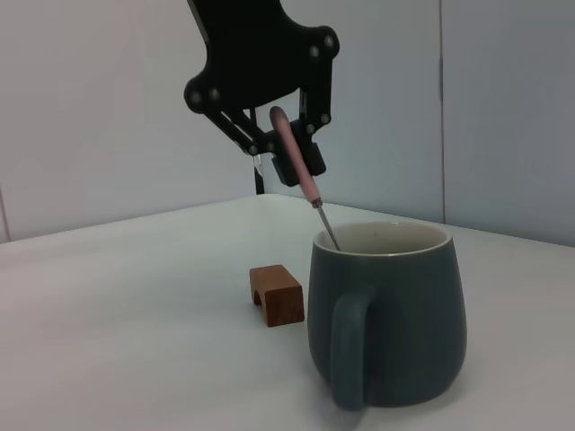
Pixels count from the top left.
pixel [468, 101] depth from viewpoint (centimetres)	62.3
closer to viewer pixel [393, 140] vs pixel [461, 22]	pixel [461, 22]
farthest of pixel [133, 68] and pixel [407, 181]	pixel [133, 68]
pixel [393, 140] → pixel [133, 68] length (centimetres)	42.5
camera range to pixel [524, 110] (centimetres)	56.9
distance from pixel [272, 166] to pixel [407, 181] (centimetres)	35.5
